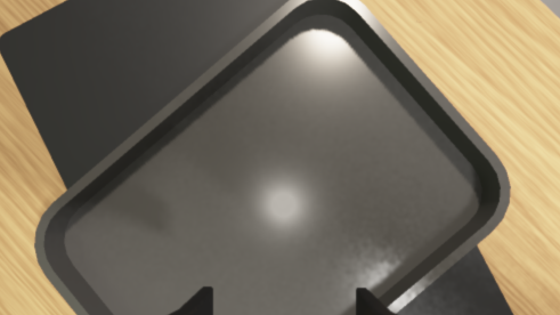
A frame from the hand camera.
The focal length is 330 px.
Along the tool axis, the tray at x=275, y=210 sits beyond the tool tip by 4.1 inches.
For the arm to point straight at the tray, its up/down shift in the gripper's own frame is 1.5 inches up.
